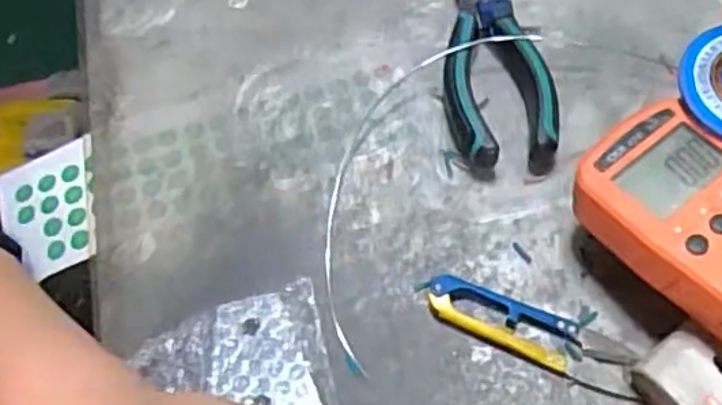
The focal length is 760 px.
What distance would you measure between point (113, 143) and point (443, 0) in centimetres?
19.2

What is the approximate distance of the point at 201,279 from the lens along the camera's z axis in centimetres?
36.4

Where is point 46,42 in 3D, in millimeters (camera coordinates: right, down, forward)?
(-684, -351, 1726)

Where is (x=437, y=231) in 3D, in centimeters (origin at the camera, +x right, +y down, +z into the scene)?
(3.7, 1.4, 36.4)

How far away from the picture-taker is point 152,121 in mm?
404

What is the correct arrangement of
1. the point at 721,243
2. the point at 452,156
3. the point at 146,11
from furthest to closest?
the point at 146,11 → the point at 452,156 → the point at 721,243

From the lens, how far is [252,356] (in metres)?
0.328

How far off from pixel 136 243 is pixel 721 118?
27.3 centimetres

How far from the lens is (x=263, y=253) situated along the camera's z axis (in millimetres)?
367

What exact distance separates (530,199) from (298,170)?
0.383 ft

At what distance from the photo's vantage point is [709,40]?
1.065 ft

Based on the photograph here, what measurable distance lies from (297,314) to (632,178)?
15.6 centimetres

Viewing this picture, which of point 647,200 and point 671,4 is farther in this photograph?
point 671,4

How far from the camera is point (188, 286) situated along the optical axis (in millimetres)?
363

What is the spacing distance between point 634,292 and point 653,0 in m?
0.176

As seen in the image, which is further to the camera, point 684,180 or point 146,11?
point 146,11

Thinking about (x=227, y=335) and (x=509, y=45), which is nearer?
(x=227, y=335)

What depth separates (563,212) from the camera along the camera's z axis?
363 mm

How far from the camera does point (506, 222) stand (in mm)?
362

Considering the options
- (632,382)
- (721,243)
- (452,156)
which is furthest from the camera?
(452,156)

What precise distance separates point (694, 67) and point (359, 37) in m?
0.177

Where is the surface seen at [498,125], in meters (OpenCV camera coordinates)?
(0.070, -0.039, 0.385)

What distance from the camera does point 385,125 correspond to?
1.286ft
